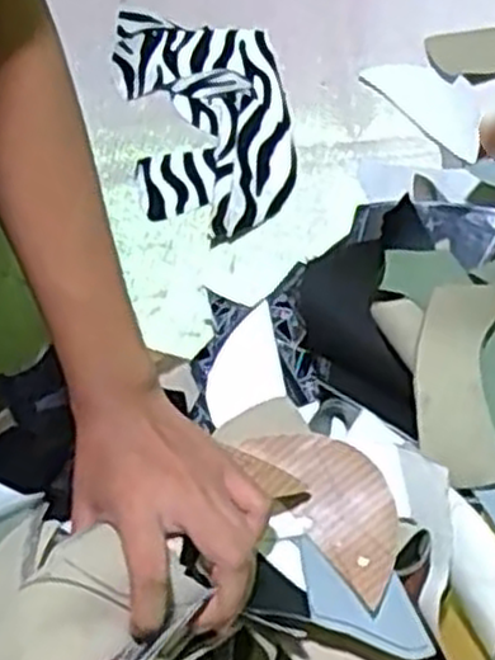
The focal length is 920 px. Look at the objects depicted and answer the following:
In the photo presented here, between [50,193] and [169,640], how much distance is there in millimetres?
218

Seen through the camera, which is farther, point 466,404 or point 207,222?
point 207,222

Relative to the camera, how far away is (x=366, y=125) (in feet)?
2.264

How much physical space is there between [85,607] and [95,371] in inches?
4.52

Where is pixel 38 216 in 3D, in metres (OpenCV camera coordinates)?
(-0.102, -0.056, 0.454)

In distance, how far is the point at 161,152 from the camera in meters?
0.687

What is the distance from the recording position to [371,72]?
0.700m

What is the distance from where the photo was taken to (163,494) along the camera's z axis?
17.54 inches

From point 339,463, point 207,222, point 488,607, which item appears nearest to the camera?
point 488,607

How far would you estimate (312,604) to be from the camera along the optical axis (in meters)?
0.481

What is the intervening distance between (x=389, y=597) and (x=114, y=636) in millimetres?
143

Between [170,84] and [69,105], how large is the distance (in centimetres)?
26.2

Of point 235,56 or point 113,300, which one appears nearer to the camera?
point 113,300

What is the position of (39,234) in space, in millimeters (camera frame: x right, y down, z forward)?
(-102, -48, 457)

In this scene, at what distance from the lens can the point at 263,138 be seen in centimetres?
67.6

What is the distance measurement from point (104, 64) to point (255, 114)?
5.04 inches

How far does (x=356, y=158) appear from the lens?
0.680 meters

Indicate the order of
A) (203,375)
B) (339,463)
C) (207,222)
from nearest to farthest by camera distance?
(339,463), (203,375), (207,222)

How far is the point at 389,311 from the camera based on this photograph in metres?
0.547

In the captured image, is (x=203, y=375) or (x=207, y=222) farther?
(x=207, y=222)

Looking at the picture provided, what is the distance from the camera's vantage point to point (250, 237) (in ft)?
2.164

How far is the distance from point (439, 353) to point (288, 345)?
92 millimetres

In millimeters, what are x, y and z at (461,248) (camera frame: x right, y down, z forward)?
(141, -54, 597)
